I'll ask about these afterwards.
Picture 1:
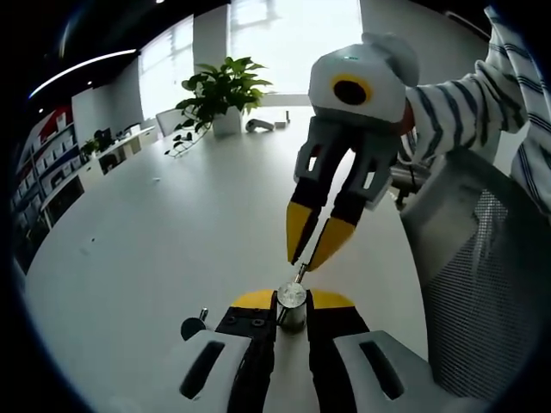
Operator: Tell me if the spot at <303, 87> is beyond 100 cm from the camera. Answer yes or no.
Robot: yes
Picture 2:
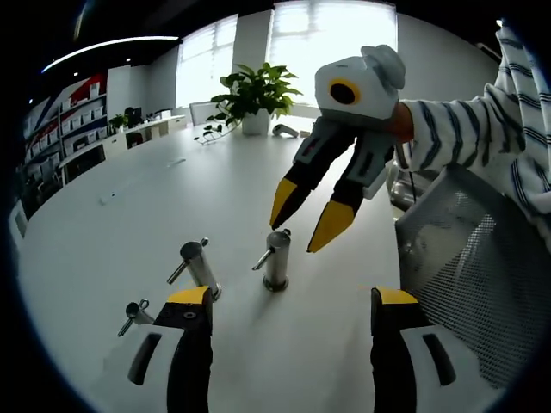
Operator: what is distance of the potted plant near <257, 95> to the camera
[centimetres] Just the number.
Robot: 67.0
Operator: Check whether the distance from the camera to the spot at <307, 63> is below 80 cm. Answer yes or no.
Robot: no
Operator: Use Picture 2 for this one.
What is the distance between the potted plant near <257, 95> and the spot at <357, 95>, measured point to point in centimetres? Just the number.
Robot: 71.0
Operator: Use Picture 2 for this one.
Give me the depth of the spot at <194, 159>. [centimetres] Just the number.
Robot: 48.1
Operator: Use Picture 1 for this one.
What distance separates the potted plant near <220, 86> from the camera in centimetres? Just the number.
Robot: 57.0
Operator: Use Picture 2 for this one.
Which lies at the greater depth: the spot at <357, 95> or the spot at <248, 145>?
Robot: spot at <248, 145>
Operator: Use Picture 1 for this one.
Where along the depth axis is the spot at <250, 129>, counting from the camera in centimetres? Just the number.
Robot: 72.8
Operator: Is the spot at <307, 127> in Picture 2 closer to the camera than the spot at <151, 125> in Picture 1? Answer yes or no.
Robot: yes
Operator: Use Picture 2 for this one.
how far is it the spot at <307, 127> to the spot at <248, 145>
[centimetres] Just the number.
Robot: 66.3
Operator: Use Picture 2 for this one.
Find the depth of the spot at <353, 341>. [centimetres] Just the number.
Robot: 12.8
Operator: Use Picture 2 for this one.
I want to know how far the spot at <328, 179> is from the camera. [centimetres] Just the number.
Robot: 41.7
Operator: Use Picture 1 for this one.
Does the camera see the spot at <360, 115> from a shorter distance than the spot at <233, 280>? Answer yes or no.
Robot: yes
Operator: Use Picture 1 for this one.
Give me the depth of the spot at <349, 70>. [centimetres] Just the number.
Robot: 8.5
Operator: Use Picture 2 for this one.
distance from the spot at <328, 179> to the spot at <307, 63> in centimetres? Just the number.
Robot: 235.2
